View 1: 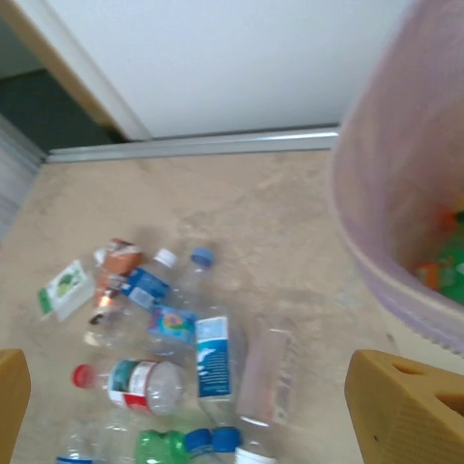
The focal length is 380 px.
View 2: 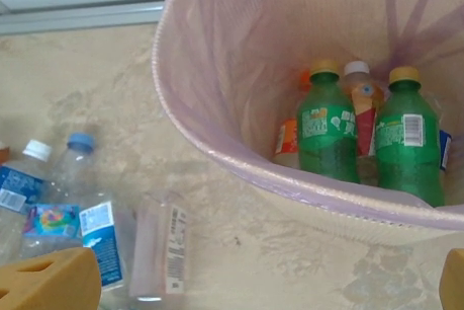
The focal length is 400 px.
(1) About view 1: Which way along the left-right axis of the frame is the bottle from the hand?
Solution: left
